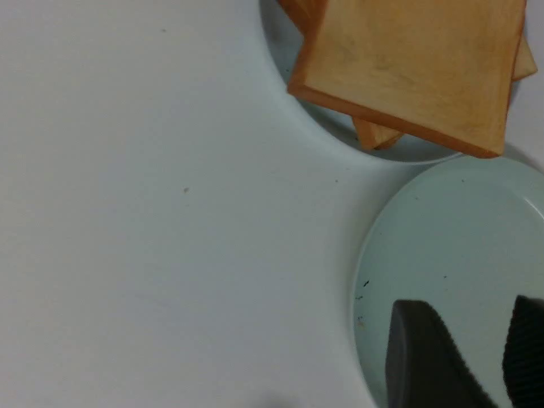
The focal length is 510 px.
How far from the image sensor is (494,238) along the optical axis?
0.33m

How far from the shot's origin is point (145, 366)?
10.13 inches

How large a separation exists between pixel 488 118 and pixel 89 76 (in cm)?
20.6

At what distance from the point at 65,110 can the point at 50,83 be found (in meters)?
0.01

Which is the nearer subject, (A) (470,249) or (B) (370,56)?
(B) (370,56)

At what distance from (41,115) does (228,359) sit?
0.16 m

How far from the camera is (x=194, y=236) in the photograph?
10.69 inches

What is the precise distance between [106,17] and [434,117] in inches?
6.94

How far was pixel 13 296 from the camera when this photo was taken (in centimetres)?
24.1

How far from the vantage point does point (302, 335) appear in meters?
0.29

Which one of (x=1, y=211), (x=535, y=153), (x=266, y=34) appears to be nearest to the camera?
(x=1, y=211)

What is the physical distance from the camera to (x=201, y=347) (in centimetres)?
26.7

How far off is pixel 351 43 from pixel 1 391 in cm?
23.0

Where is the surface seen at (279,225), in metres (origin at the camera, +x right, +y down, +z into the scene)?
(0.004, 0.012, 0.288)

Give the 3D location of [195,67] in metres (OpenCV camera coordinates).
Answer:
(-0.042, -0.075, 0.282)

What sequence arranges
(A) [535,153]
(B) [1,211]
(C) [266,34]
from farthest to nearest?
(A) [535,153] → (C) [266,34] → (B) [1,211]

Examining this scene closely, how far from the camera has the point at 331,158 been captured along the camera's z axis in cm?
30.4

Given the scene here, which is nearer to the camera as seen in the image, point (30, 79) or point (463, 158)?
point (30, 79)

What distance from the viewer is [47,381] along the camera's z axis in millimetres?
243

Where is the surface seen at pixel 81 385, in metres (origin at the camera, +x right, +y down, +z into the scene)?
(-0.092, 0.087, 0.247)

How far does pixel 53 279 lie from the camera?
24.7cm

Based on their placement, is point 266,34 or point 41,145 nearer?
point 41,145

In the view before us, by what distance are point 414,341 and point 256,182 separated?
7.88 inches
